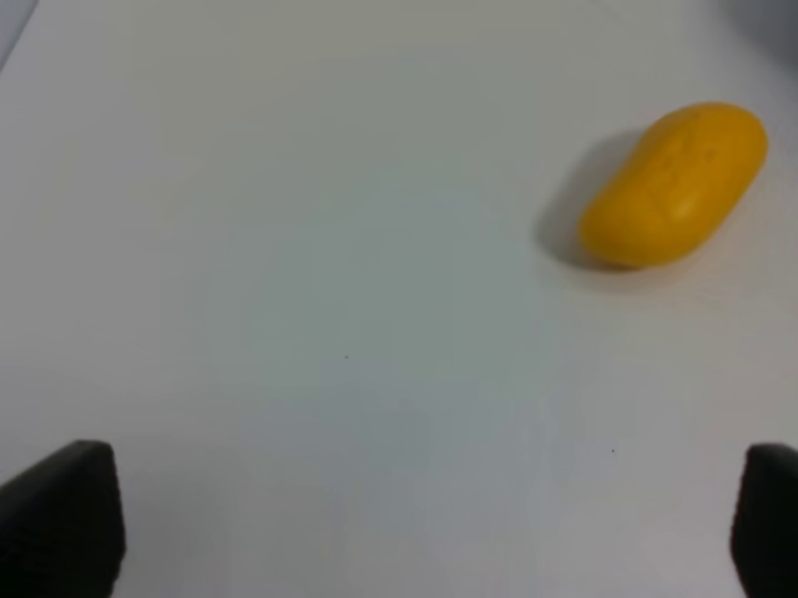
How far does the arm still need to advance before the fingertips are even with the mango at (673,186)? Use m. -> approx. 0.274 m
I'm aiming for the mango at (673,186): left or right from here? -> right
